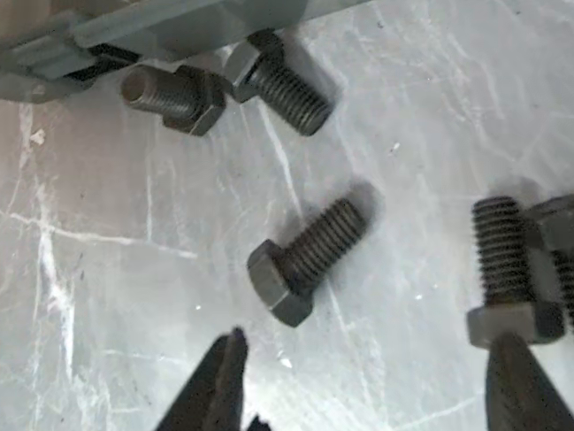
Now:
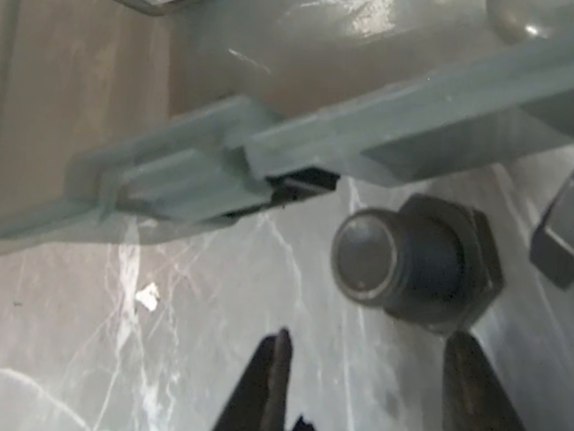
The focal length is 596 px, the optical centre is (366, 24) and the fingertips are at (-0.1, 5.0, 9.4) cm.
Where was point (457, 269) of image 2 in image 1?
[195, 98]
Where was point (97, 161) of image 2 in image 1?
out of view
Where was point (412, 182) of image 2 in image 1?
[182, 59]
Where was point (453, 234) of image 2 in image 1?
[196, 83]
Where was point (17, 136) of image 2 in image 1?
out of view
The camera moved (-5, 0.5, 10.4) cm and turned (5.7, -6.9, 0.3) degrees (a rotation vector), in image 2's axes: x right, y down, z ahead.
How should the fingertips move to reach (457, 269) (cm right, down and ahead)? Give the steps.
Match in image 1: (195, 98)
Lens distortion: small
With the camera's turn undone = (195, 98) rotated by (-5.7, 6.9, -0.3) degrees = (269, 157)
Shift in x = 269 − 457 = -188 px
Pixels from centre = 269 − 366 = -97 px
Depth = (focal length × move right − pixels from centre × move ahead) / shift = (596 × (-5) − (-97) × 10.4) / (-188) = (-2980 − (-1008.8)) / (-188) = -1971.2 / (-188) = 10.5 cm
Right of the camera ≈ 1.6 cm
Down from the camera ≈ 4.0 cm
Offset = (right, down, depth) − fingertips = (1.6, 4.0, 10.5) − (-0.1, 5.0, 9.4) = (1.7, -1.0, 1.1) cm
Would closing now pinch that exact spot? maybe
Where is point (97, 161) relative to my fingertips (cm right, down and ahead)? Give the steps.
Match in image 1: out of view, so can't triangulate
Depth by eye ≈ 10.1 cm
Right of the camera = (x − centre x) × depth / focal length = (97 − 366) × 10.1 / 596 = -4.6 cm
Down from the camera = (y − centre y) × depth / focal length = (161 − 24) × 10.1 / 596 = 2.3 cm
Offset = (right, down, depth) − fingertips = (-4.6, 2.3, 10.1) − (-0.1, 5.0, 9.4) = (-4.5, -2.7, 0.7) cm
Would closing now pinch that exact spot? no
